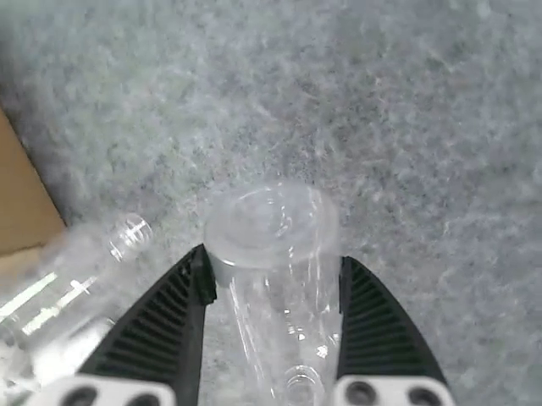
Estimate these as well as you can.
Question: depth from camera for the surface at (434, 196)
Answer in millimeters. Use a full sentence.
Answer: Measured from the camera, the surface at (434, 196) is 175 mm away.

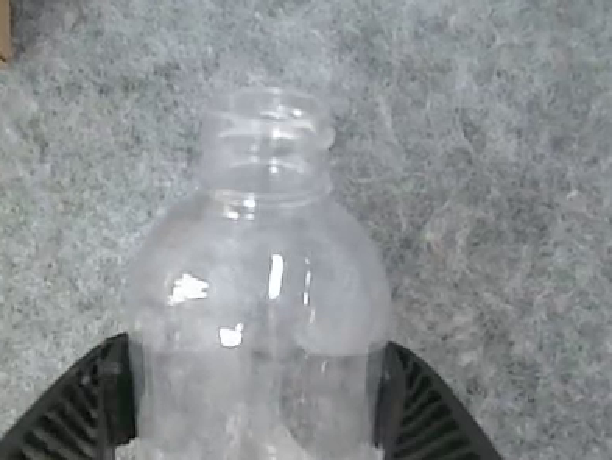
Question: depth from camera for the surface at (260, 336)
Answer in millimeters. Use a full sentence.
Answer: Measured from the camera, the surface at (260, 336) is 141 mm away.

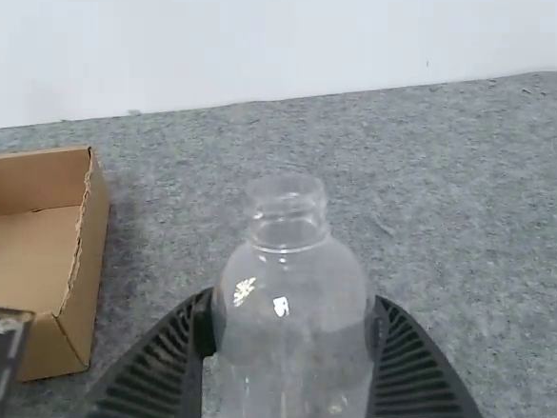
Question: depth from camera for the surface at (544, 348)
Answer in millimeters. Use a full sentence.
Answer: Measured from the camera, the surface at (544, 348) is 240 mm away.

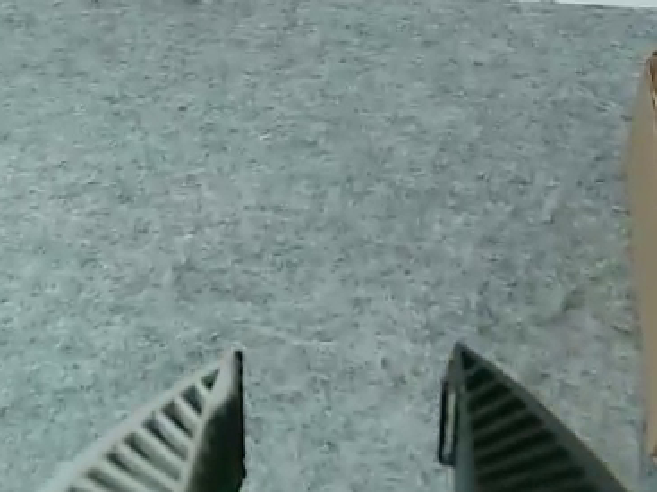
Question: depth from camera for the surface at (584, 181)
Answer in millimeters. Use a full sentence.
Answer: Measured from the camera, the surface at (584, 181) is 384 mm away.

